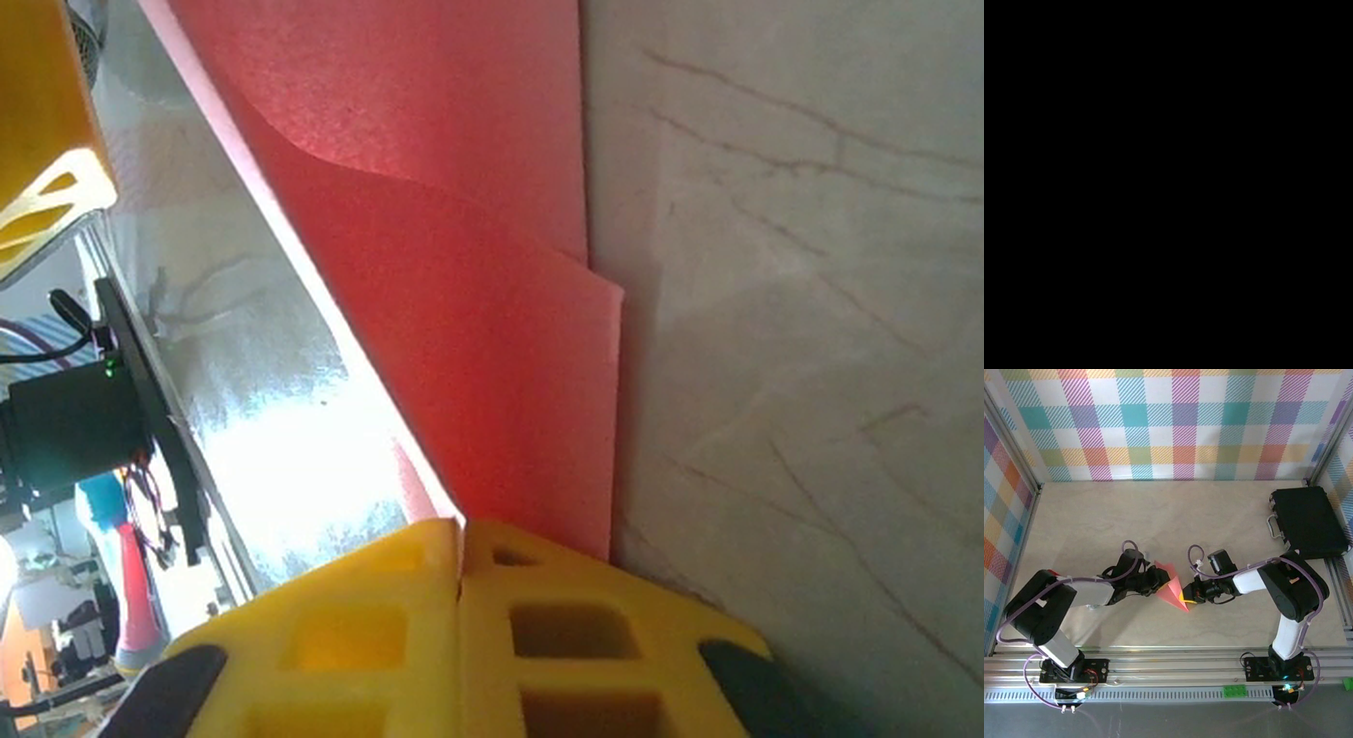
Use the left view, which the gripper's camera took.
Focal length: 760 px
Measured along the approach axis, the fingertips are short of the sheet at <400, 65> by 11 mm.
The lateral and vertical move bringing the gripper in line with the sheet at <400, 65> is 6 mm to the left and 58 mm up.
